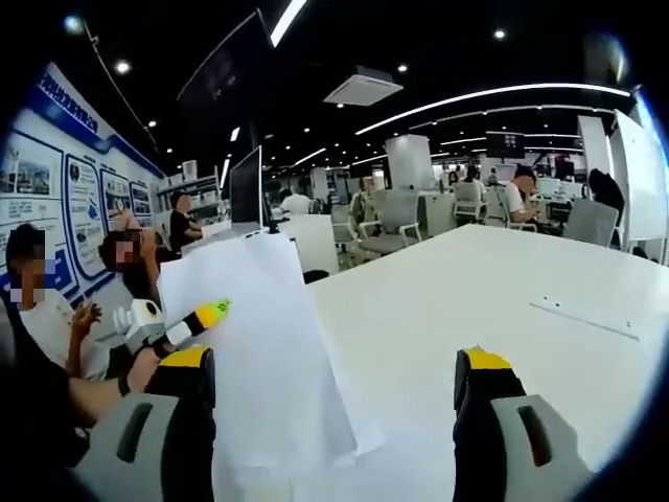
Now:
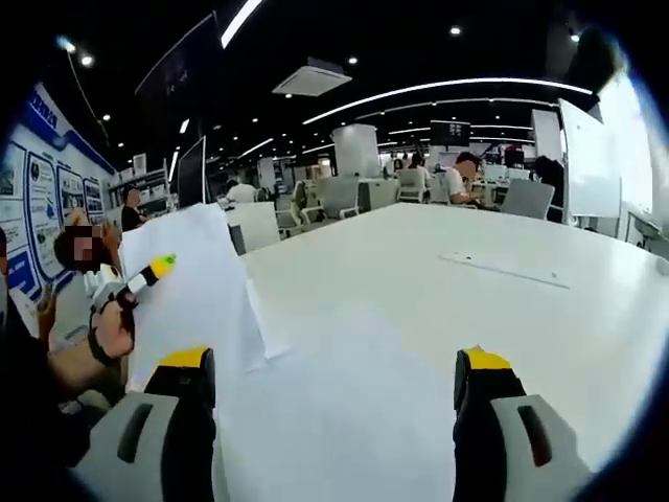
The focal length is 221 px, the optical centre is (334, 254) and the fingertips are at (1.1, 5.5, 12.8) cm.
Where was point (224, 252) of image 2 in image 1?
[291, 293]
